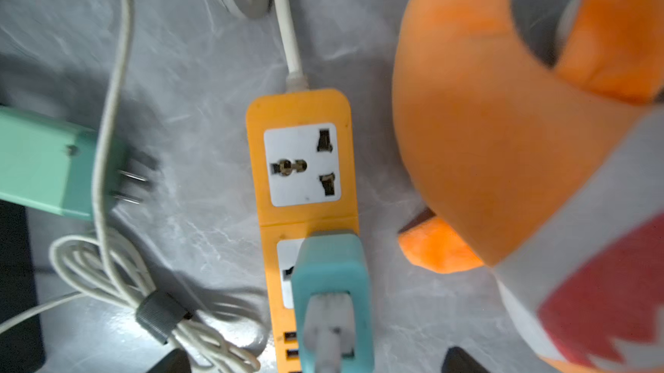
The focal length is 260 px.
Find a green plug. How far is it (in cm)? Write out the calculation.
Location: (39, 167)
Edges: (30, 207), (50, 118)
Size in the image = sqrt((50 - 30)**2 + (207 - 118)**2) = 91 px
Physical size ~ 4.1 cm
Depth = focal length * physical size / size in the image = 260 * 4.1 / 91 = 11.7 cm
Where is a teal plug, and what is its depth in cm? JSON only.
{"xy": [332, 266], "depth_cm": 8.6}
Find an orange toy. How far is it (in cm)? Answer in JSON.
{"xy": [506, 152], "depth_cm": 9.7}
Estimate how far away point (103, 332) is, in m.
0.167
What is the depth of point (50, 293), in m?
0.162
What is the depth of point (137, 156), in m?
0.149
